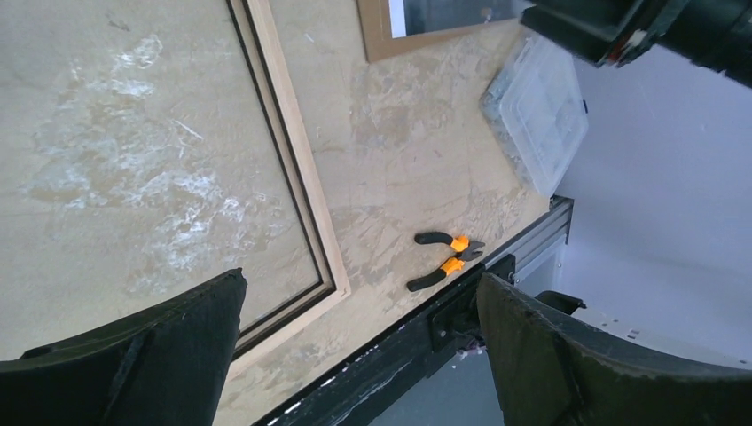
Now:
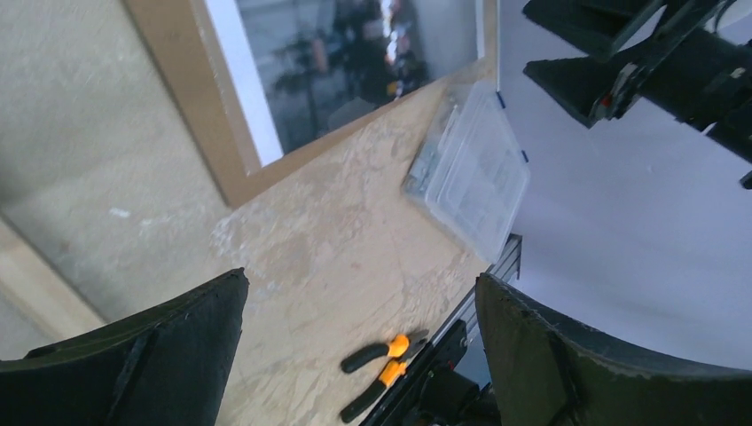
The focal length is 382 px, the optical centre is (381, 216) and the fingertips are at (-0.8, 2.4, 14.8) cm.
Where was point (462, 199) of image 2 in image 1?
[528, 119]
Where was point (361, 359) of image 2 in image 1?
[431, 237]
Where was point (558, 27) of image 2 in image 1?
out of view
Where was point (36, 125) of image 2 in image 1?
out of view
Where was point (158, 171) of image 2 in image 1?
[333, 17]
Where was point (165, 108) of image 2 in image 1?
out of view
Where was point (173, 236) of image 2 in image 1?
[332, 67]
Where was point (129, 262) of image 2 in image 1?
[306, 75]
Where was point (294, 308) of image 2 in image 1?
[392, 165]
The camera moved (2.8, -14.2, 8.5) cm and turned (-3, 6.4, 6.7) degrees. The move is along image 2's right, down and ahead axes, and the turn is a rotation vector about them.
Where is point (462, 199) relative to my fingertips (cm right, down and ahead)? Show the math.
In image 1: (528, 119)
Lens distortion: small
Corrected for the turn = (528, 119) rotated by (3, -6.4, -6.7) degrees = (470, 87)
Disparity in y = 87 − 199 = -112 px
Pixels from centre = 87 − 216 = -129 px
Depth = (focal length × move down − pixels from centre × move ahead) / disparity = (382 × (-14.2) − (-129) × 8.5) / (-112) = (-5424.4 − (-1096.5)) / (-112) = -4327.9 / (-112) = 38.6 cm
Right of the camera = (x − centre x) × depth / focal length = (462 − 381) × 38.6 / 382 = 8.2 cm
Down from the camera = (y − centre y) × depth / focal length = (199 − 216) × 38.6 / 382 = -1.7 cm
From the fingertips = (right, down, depth) − fingertips = (8.2, -1.7, 38.6) − (-0.8, 2.4, 14.8) = (9.0, -4.1, 23.8) cm
Between the fingers? no
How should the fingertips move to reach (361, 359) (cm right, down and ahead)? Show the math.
In image 1: (431, 237)
Lens distortion: small
Corrected for the turn = (431, 237) rotated by (3, -6.4, -6.7) degrees = (389, 213)
Disparity in y = 213 − 359 = -146 px
Pixels from centre = 213 − 216 = -3 px
Depth = (focal length × move down − pixels from centre × move ahead) / disparity = (382 × (-14.2) − (-3) × 8.5) / (-146) = (-5424.4 − (-25.5)) / (-146) = -5398.9 / (-146) = 37.0 cm
Right of the camera = (x − centre x) × depth / focal length = (361 − 381) × 37.0 / 382 = -1.9 cm
Down from the camera = (y − centre y) × depth / focal length = (359 − 216) × 37.0 / 382 = 13.9 cm
From the fingertips = (right, down, depth) − fingertips = (-1.9, 13.9, 37.0) − (-0.8, 2.4, 14.8) = (-1.1, 11.5, 22.2) cm
Between the fingers? no
